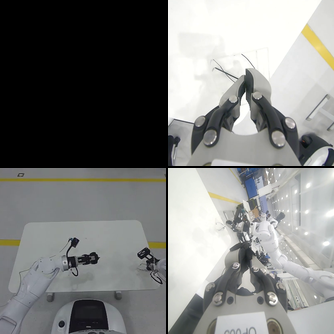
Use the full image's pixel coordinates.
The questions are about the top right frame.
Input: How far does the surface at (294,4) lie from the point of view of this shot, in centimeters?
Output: 16.5
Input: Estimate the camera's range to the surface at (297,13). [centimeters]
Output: 17.5
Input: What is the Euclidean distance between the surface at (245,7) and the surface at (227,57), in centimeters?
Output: 9.1
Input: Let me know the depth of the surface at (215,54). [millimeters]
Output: 156
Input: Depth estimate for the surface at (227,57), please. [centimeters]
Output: 16.5
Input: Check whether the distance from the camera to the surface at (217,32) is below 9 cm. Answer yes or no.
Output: no
